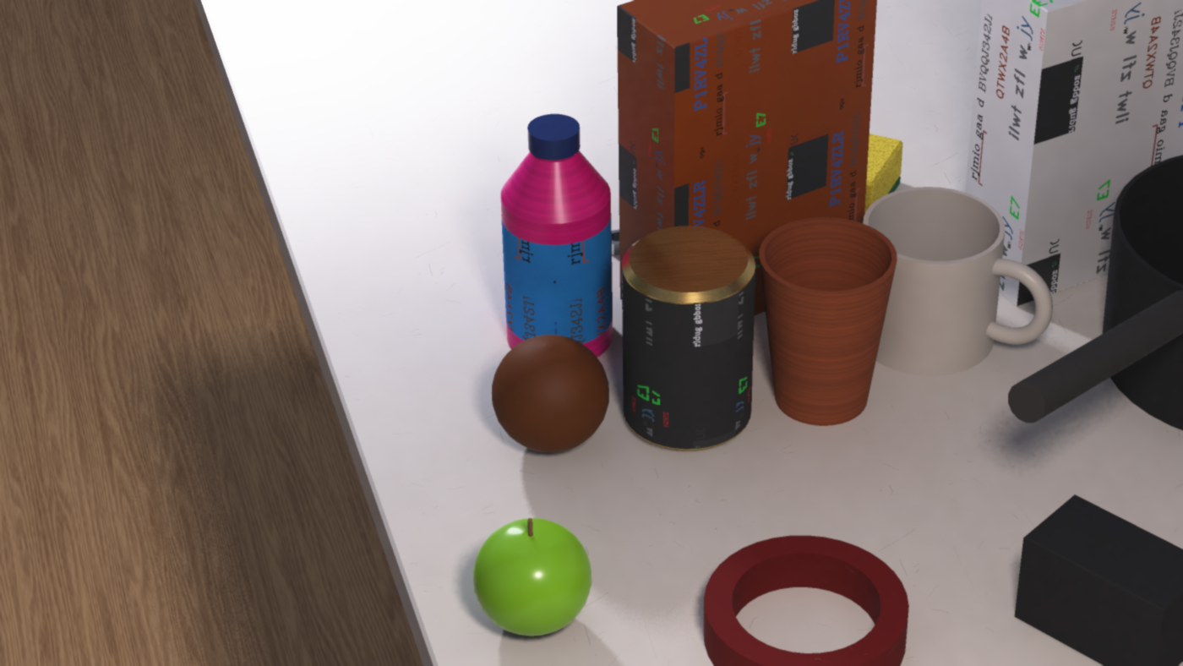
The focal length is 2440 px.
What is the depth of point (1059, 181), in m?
1.454
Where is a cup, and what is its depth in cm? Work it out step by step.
Pixel: (825, 324)
Opposite edges: (794, 418), (836, 218)
Apparent size = sqrt((836 - 794)**2 + (418 - 218)**2) = 204 px
True size ~ 11.7 cm
Distance = focal length * true size / apparent size = 2440 * 11.7 / 204 = 139.9 cm
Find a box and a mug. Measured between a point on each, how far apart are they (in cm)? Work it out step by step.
Box: pixel (742, 115), depth ~ 140.0 cm
Mug: pixel (948, 295), depth ~ 140.6 cm
Difference across the image ~ 15.8 cm
Depth difference = 140.6 - 140.0 = 0.6 cm
Total distance = sqrt(difference across the image**2 + depth difference**2) = sqrt(15.8**2 + 0.6**2) = 15.8 cm
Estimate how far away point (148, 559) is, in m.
2.454
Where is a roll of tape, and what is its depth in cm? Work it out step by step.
Pixel: (810, 571)
Opposite edges: (704, 600), (907, 600)
Apparent size = 907 - 704 = 203 px
True size ~ 10.4 cm
Distance = focal length * true size / apparent size = 2440 * 10.4 / 203 = 125.0 cm
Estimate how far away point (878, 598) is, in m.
1.252
